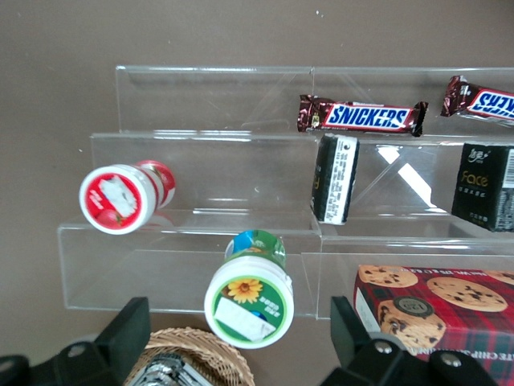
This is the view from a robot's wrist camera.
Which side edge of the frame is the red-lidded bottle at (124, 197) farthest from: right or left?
right
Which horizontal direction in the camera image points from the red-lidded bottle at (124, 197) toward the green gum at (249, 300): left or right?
right
